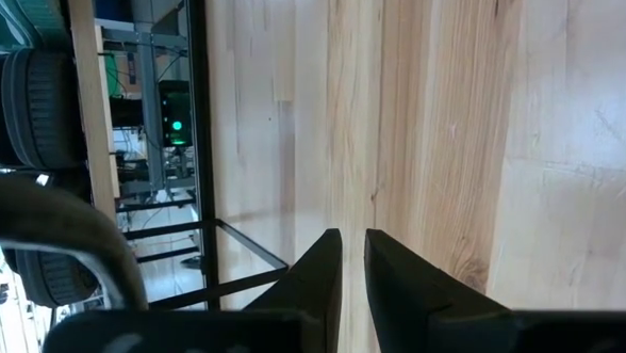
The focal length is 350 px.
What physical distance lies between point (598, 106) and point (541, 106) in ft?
0.06

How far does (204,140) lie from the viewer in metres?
0.48

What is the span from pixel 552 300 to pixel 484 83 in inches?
3.74

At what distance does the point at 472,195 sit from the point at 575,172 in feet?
0.15

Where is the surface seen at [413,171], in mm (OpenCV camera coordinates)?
(56, -3, 190)

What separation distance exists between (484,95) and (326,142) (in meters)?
0.13

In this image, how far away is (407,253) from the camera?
8.5 cm

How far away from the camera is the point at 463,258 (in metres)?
0.17

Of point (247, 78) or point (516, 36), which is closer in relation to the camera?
point (516, 36)

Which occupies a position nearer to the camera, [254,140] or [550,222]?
[550,222]

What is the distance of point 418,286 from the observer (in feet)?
0.22

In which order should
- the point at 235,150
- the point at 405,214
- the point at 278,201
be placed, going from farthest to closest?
1. the point at 235,150
2. the point at 278,201
3. the point at 405,214

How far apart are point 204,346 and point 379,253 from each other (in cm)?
5.7

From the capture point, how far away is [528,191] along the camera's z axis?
0.14 m

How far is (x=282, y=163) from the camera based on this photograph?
0.32 metres

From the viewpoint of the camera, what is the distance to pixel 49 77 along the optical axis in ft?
0.68

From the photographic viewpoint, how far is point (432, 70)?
0.17 m

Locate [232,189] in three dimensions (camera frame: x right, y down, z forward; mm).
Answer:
(-101, 16, 439)

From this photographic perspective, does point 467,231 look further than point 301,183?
No

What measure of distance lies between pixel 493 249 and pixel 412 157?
0.205 ft

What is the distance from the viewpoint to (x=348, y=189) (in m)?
0.24

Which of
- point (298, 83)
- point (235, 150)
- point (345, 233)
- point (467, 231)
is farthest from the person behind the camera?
point (235, 150)

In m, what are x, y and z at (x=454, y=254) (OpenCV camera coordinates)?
(0.072, 0.040, 0.173)
